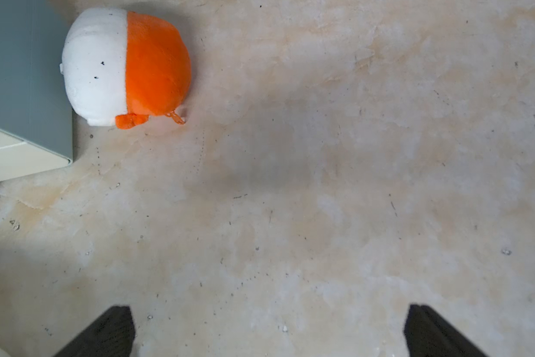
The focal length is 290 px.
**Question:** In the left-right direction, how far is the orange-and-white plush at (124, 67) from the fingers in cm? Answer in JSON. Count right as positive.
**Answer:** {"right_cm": -10}

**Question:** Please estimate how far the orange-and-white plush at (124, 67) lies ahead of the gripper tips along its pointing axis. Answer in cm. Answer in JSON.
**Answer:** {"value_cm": 15}

